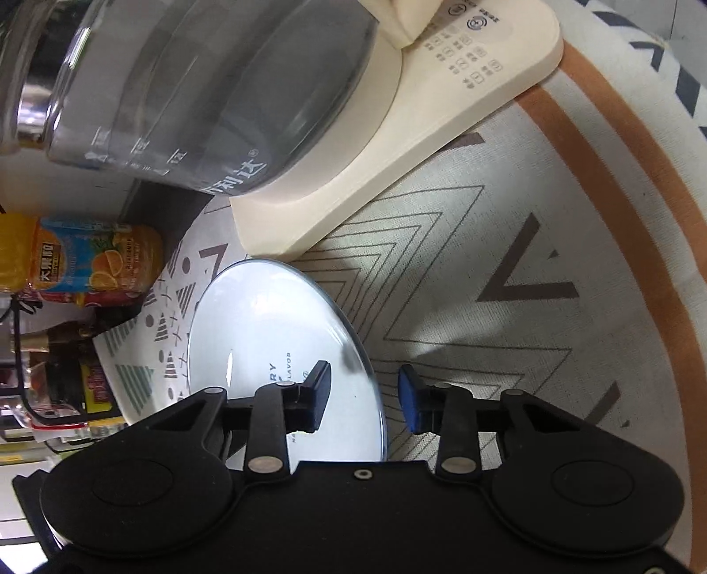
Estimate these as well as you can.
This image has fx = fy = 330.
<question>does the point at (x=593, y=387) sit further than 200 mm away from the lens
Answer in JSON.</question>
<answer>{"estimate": false}</answer>
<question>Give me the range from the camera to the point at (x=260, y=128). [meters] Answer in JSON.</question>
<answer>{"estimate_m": 0.104}</answer>
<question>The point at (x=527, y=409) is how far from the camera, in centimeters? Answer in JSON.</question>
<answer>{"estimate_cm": 7.9}</answer>
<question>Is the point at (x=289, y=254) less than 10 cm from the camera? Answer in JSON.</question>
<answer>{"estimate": false}</answer>
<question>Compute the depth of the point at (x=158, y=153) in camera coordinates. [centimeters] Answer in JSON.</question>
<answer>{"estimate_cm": 9.3}</answer>
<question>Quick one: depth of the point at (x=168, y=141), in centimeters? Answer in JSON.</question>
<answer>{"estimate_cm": 9.0}</answer>
